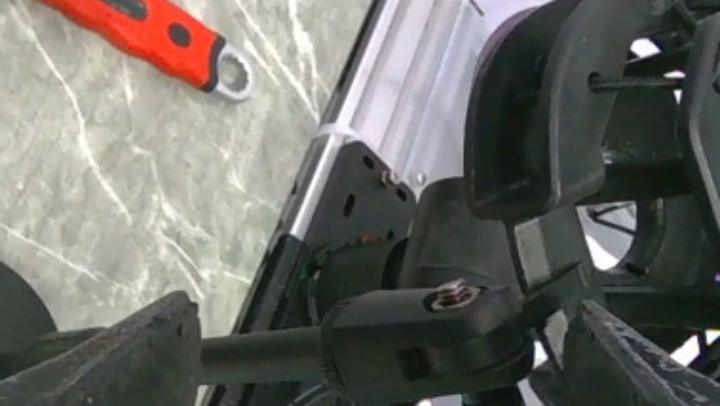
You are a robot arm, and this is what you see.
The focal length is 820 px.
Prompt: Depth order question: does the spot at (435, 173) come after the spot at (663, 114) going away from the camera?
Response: yes

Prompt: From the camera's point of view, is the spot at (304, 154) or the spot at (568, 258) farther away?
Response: spot at (304, 154)

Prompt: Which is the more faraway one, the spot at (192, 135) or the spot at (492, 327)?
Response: spot at (192, 135)

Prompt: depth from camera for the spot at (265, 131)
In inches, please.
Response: 18.8

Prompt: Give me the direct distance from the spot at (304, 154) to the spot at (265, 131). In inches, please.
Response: 1.2

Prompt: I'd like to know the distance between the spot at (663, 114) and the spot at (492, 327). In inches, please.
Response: 2.3

